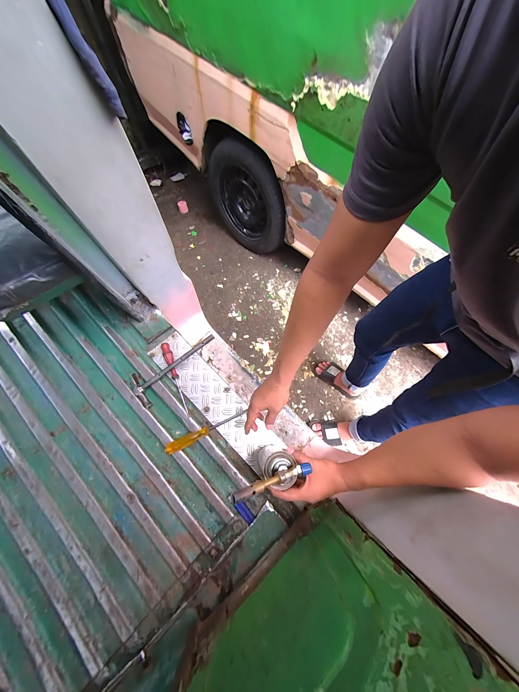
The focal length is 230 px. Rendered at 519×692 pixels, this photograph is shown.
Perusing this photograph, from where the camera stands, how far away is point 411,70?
18.3cm

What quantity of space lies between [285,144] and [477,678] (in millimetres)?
1198

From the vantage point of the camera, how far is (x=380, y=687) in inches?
7.69

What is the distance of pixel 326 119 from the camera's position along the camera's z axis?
0.70 m

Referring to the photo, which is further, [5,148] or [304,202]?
[304,202]

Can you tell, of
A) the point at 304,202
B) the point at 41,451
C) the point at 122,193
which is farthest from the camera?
the point at 304,202

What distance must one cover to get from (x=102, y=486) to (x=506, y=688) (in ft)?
2.25

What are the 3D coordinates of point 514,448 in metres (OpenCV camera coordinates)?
(0.271, 0.108, 0.245)

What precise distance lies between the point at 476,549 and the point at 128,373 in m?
0.73

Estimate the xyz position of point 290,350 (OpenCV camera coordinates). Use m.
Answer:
(0.058, 0.009, 0.431)

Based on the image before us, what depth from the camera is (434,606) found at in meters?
0.21

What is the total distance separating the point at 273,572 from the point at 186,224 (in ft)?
5.70

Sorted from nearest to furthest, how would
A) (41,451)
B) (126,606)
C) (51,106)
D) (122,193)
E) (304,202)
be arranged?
(51,106) → (122,193) → (126,606) → (41,451) → (304,202)

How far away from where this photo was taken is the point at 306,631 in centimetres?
28.9

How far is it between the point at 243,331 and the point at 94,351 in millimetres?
719

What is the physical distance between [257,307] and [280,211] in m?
0.49

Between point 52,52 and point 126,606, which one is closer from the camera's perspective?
point 52,52

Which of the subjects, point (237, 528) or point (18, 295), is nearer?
point (18, 295)

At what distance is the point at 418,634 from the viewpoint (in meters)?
0.20

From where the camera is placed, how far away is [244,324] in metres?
1.28

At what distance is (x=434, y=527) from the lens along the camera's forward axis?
0.31 m

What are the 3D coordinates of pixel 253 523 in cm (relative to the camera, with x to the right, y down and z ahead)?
(-1.3, 41.1, 53.4)

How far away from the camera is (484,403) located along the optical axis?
43.7 centimetres
